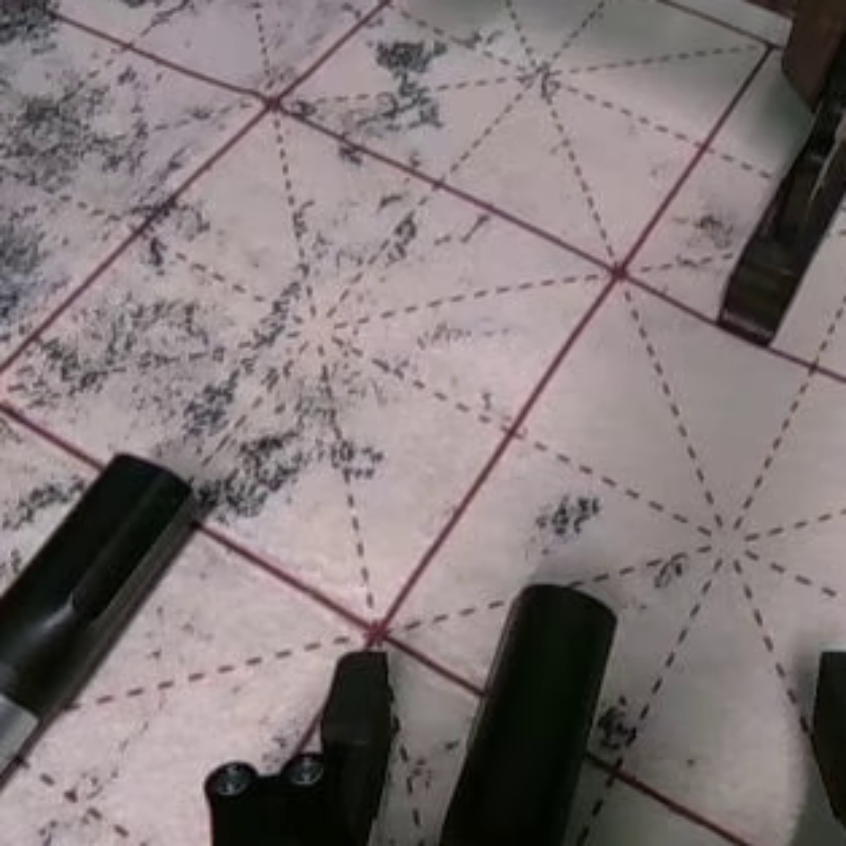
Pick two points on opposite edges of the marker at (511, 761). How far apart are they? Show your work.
Actual size ≈ 1.8 cm
Edge pixels: (466, 750), (576, 778)
Size in pixels = sqrt((576 - 466)^2 + (778 - 750)^2) = 114 px
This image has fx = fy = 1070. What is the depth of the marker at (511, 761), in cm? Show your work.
Distance from the camera = focal length * actual size / size in pixels = 1070 * 1.8 / 114 = 16.9 cm
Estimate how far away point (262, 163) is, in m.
0.260
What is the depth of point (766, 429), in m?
0.226
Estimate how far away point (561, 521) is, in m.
0.211
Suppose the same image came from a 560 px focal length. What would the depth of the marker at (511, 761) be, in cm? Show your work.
Distance from the camera = focal length * actual size / size in pixels = 560 * 1.8 / 114 = 8.8 cm
